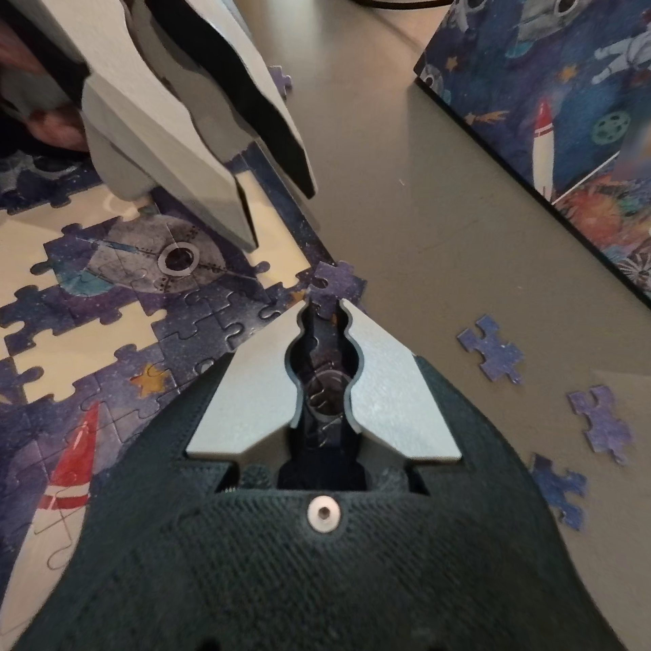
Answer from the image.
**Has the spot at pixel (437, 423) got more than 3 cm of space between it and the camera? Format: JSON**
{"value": true}

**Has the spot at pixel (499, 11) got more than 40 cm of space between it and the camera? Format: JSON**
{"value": false}

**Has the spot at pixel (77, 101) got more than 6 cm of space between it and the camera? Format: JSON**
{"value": true}

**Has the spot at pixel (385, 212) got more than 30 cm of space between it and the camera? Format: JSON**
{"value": false}

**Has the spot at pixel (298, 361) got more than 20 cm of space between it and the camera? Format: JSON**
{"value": false}

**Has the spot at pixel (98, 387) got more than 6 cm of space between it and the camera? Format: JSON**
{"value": true}

